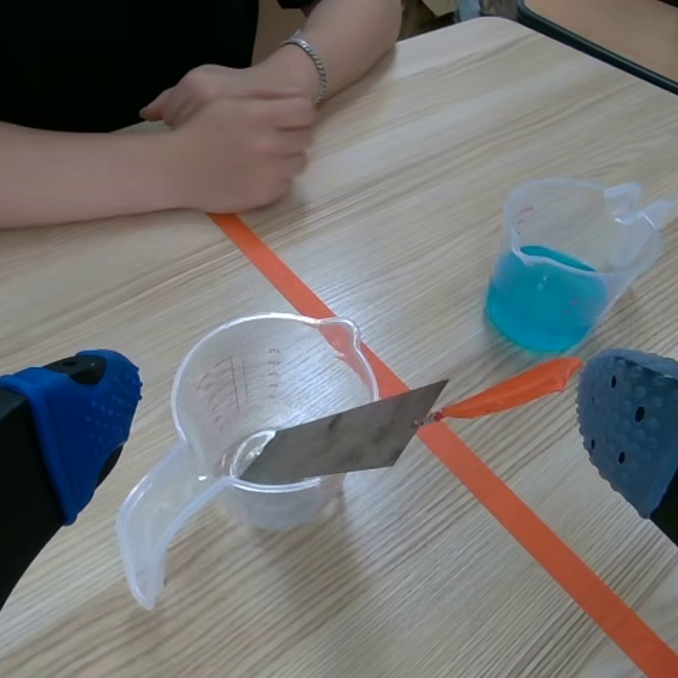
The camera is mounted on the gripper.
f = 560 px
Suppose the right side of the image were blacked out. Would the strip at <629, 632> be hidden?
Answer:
Yes
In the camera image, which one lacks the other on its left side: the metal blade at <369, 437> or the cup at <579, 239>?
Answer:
The metal blade
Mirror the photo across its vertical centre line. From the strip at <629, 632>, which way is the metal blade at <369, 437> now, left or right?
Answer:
Right
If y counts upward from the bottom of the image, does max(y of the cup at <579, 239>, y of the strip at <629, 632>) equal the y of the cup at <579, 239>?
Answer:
Yes
